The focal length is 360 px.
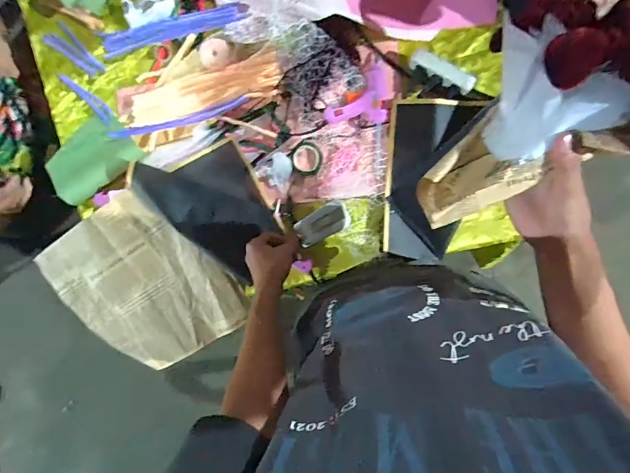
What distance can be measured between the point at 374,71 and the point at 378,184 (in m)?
0.205

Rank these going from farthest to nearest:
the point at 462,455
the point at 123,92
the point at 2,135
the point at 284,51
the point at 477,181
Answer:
the point at 2,135 → the point at 123,92 → the point at 284,51 → the point at 477,181 → the point at 462,455

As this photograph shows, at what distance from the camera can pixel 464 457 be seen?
213mm

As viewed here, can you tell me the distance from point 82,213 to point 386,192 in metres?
0.620

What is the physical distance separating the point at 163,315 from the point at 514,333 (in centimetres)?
65.4

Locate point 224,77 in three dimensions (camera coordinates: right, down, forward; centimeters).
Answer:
(-17.3, -30.2, 69.8)

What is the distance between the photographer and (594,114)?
12.43 inches

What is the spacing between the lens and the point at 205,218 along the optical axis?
68.4cm

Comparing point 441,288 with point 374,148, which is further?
point 374,148

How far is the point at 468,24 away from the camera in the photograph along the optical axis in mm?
658

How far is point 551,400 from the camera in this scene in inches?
10.07

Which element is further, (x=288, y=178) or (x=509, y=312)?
(x=288, y=178)

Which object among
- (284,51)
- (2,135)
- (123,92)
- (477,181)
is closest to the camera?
(477,181)

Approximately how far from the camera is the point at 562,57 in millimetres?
292

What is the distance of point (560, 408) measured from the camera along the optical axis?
0.817 ft

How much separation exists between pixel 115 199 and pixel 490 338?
26.56 inches

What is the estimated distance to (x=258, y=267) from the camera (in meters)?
0.575

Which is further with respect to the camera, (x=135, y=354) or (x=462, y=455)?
(x=135, y=354)

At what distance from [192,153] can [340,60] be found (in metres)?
0.325

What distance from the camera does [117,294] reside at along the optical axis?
2.446 ft

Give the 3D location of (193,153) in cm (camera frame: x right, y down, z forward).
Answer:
(-23.7, -16.1, 70.5)

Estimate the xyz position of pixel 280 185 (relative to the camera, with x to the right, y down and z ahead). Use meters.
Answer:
(-0.066, -0.095, 0.679)

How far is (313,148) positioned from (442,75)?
250mm
